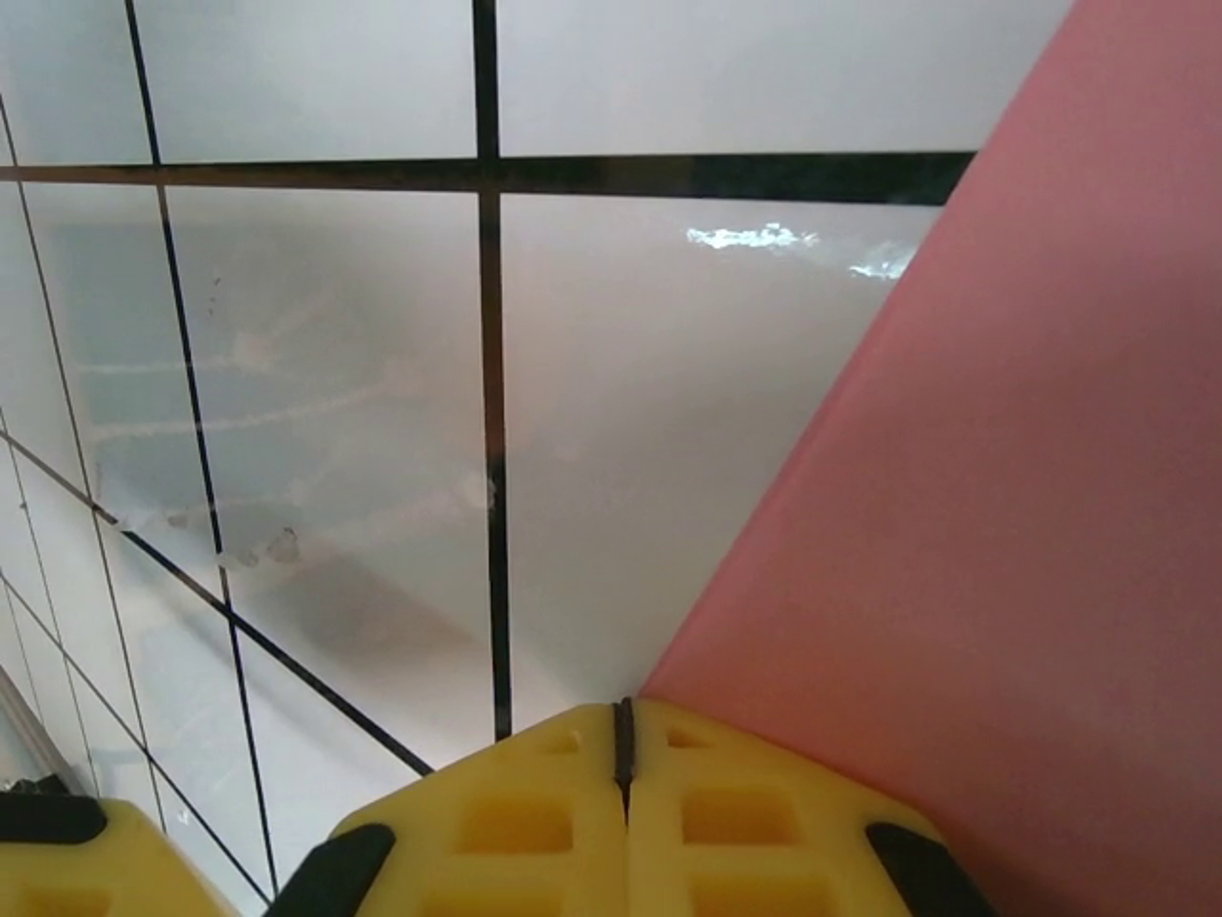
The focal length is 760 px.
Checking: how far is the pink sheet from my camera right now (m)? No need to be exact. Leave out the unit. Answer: 0.06
